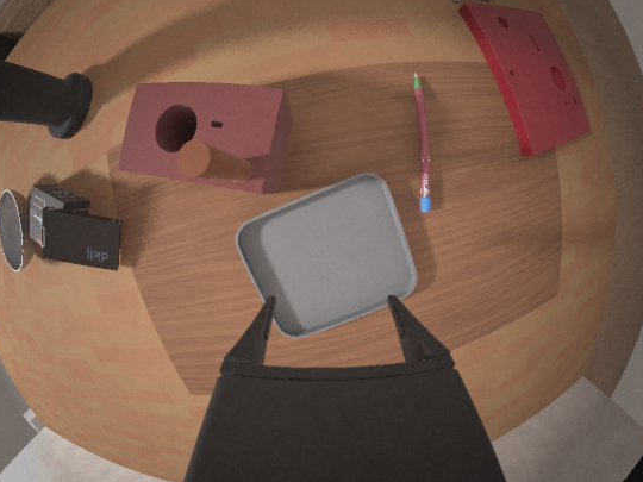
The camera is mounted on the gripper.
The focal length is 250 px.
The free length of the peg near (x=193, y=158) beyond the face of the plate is 6 cm.
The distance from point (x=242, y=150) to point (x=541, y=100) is 33 cm.
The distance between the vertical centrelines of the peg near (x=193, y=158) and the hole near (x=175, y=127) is 6 cm.
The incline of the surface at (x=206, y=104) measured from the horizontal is 0°.
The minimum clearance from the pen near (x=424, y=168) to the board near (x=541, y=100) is 11 cm.
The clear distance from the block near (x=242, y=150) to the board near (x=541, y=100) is 23 cm.
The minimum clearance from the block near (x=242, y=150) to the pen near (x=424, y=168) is 11 cm.
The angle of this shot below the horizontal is 78°.
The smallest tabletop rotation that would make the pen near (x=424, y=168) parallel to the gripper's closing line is 88°.
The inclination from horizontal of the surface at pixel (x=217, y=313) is 0°.
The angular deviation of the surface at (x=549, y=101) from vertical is 90°.
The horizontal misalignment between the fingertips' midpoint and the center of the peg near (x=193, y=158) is 9 cm.
